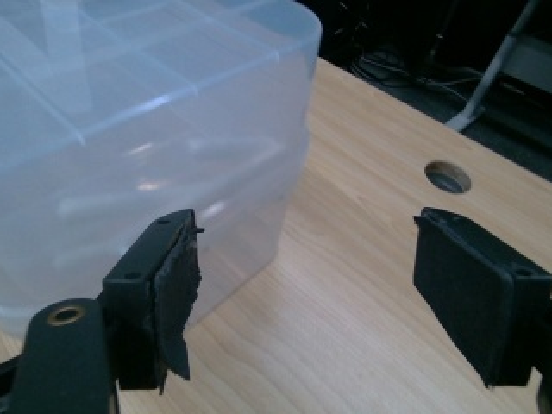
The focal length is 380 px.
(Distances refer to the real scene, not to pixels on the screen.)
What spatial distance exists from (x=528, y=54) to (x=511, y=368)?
5.404ft

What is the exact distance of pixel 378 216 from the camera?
34.2cm

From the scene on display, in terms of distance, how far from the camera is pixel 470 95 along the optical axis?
1734 millimetres

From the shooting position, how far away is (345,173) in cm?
37.7

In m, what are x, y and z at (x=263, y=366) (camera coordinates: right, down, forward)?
(-0.008, 0.104, 0.244)

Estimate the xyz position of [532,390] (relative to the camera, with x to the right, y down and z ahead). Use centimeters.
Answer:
(17.3, 12.5, 25.2)

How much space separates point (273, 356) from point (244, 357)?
0.02 meters

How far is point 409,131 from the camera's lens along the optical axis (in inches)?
17.18

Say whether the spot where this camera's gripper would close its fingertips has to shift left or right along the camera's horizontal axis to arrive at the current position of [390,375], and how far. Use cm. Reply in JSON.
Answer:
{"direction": "right", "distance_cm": 6.8}

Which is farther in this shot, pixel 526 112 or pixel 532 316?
pixel 526 112

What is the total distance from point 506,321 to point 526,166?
1681mm

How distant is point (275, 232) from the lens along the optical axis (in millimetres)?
272

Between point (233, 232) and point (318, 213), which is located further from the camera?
point (318, 213)

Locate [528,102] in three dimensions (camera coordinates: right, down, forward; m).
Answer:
(1.186, -0.490, 1.749)

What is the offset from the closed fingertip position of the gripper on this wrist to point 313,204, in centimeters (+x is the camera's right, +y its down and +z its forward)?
(2.5, -0.9, 23.0)

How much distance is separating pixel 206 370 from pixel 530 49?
1.60m

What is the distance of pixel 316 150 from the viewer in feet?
1.30

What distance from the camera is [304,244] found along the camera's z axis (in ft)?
1.02

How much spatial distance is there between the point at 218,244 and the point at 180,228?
0.14m

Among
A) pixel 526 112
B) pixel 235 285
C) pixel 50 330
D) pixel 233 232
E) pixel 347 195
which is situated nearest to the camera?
pixel 50 330

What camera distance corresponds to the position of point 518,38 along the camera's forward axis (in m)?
1.33

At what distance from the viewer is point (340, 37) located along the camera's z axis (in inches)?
66.62

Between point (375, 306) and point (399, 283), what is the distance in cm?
3.1

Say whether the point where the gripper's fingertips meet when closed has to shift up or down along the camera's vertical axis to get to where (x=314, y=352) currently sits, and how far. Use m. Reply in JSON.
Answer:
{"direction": "down", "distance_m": 0.092}

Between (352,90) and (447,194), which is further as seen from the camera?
(352,90)

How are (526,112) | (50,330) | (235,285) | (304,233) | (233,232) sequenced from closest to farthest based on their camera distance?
(50,330)
(233,232)
(235,285)
(304,233)
(526,112)

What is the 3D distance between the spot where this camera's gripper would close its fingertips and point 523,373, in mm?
62
